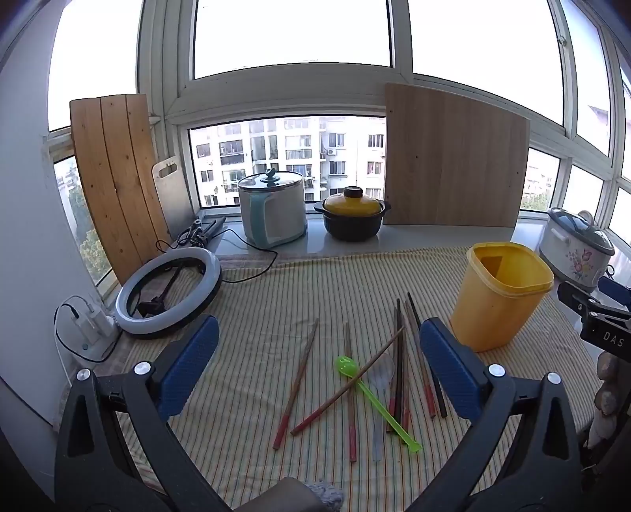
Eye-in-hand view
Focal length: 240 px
From this vantage point, how far off is the spot at 399,435? No need to be exact. Answer: Depth: 21 cm.
From this vantage point, how far off is the spot at 396,175? No need to be exact. Answer: Depth: 62 cm.
From this vantage point, how far off is the spot at 462,241? No need to be exact. Answer: Depth: 60 cm.
From this vantage point, how far off is the spot at 289,325? No need to be exact. Answer: Depth: 37 cm.
From this vantage point, how far off is the spot at 450,302? No need to be exact. Answer: Depth: 40 cm.
From this vantage point, how far off is the spot at 244,51? No need to be exact. Answer: Depth: 50 cm.
